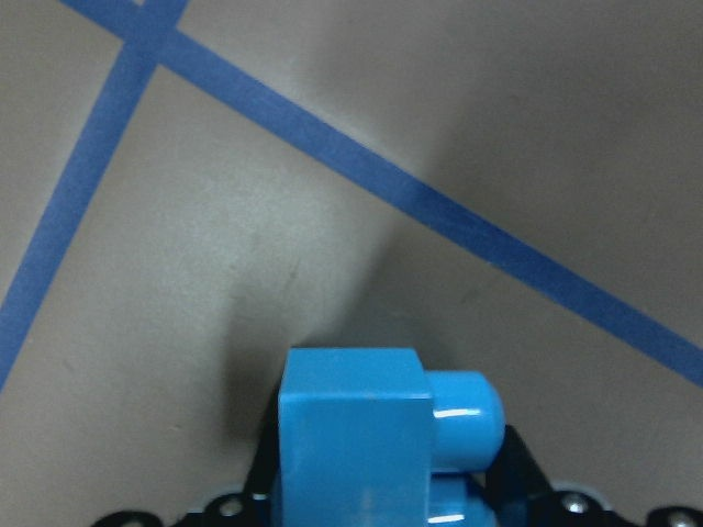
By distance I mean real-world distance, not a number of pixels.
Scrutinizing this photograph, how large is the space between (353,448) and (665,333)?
101 millimetres

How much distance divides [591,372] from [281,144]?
114 mm

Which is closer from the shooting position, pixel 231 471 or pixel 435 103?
pixel 435 103

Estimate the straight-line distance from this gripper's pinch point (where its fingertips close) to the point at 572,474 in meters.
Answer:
0.06

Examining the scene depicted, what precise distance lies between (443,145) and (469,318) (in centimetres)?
5.1

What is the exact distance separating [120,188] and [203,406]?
6.8cm

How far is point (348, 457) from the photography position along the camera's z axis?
0.403 ft

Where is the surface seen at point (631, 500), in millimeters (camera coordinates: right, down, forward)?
(90, 76, 165)

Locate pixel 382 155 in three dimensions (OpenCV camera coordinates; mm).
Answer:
(8, -30, 140)

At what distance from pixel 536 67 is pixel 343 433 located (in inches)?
4.22

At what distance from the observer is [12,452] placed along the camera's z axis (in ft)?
0.52

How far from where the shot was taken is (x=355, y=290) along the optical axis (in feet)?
0.48

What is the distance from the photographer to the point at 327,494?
0.407 feet

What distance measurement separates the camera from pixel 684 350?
154 mm

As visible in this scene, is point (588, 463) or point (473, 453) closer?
point (473, 453)

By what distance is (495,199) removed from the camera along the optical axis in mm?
143

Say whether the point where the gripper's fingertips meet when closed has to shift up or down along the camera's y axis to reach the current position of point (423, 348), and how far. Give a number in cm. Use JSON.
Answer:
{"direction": "up", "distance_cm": 3.3}

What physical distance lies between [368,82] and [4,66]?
0.10 metres

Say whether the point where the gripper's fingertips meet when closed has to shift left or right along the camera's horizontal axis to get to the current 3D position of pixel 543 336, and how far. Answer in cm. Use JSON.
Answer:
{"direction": "right", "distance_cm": 4.4}

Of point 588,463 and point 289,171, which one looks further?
point 588,463

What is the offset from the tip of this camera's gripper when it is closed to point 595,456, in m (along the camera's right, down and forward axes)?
(0.064, 0.003, 0.001)

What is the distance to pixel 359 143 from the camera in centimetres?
13.9

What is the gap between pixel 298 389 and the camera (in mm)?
122

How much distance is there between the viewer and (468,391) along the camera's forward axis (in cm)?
13.4

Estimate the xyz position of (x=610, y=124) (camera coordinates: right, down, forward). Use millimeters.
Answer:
(70, -39, 139)
